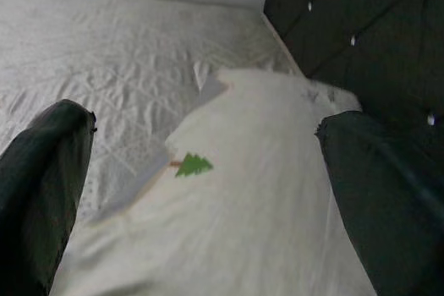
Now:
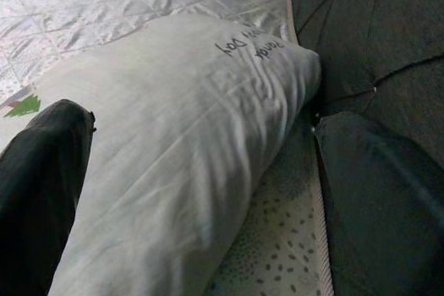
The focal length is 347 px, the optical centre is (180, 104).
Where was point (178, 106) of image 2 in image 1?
[317, 150]
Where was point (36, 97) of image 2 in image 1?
[197, 156]
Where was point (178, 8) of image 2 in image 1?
[198, 60]
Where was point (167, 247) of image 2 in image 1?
hidden
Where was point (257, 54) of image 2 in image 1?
[330, 100]
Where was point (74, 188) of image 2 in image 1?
on the gripper
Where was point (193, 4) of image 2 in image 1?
[209, 55]
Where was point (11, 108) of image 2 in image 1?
[177, 168]
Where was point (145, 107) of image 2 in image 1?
[297, 154]
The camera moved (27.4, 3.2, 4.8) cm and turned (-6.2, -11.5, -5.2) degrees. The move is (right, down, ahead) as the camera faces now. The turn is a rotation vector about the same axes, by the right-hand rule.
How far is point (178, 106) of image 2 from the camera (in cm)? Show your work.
In image 1: (317, 150)
Lens distortion: small
Without the rotation = (317, 150) rotated by (6.2, 11.5, 5.2) degrees = (400, 132)
Disparity in x = 400 - 178 = 222 px
Pixels from centre = 400 - 180 = 220 px
Depth = (focal length * move right - pixels from centre * move ahead) / disparity = (347 * 27.4 - 220 * 4.8) / 222 = (9507.8 - 1056) / 222 = 8451.8 / 222 = 38.1 cm
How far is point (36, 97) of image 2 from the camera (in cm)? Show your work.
In image 1: (197, 156)
Lens distortion: small
Without the rotation = (197, 156) rotated by (6.2, 11.5, 5.2) degrees = (265, 124)
Disparity in x = 265 - 36 = 229 px
Pixels from centre = 265 - 180 = 85 px
Depth = (focal length * move right - pixels from centre * move ahead) / disparity = (347 * 27.4 - 85 * 4.8) / 229 = (9507.8 - 408) / 229 = 9099.8 / 229 = 39.7 cm
